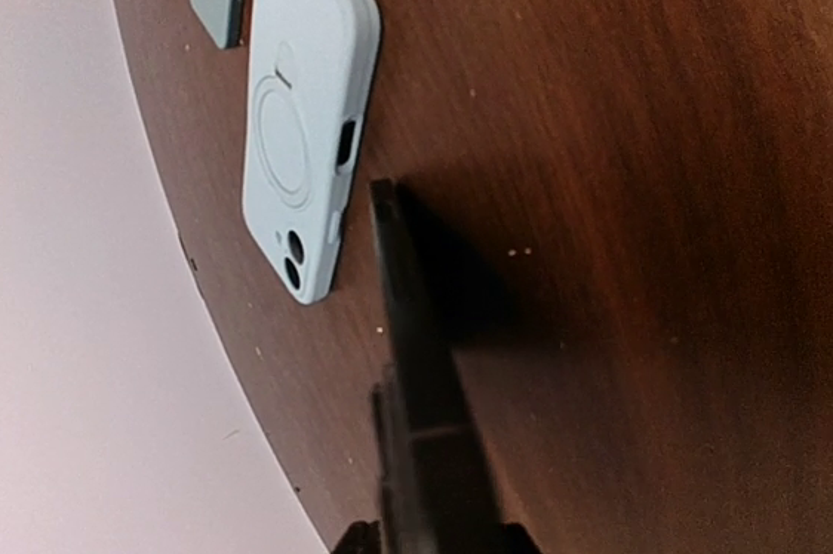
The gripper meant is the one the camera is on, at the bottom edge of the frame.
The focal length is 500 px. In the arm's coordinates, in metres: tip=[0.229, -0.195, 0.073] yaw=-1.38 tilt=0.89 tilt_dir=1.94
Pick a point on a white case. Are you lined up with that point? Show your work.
White case: at (317, 24)
Going straight down, the gripper lands at: (613, 408)
Error right in the image ≈ -0.115 m
Error up in the image ≈ 0.089 m
Image right, in the arm's axes = (cos(yaw), sin(yaw)) = (cos(-1.38), sin(-1.38)) = (0.190, -0.982)
Image up, in the arm's axes = (-sin(yaw), cos(yaw)) = (0.982, 0.190)
Move = error right · image right + error up · image up = -0.115 · (0.190, -0.982) + 0.089 · (0.982, 0.190) = (0.066, 0.130) m
Goal = tip + move = (0.229, -0.195) + (0.066, 0.130) = (0.295, -0.065) m
Length of the move = √(0.066² + 0.130²) = 0.146 m
Lined up (within 0.02 m)? 0.146 ≥ 0.02, so no
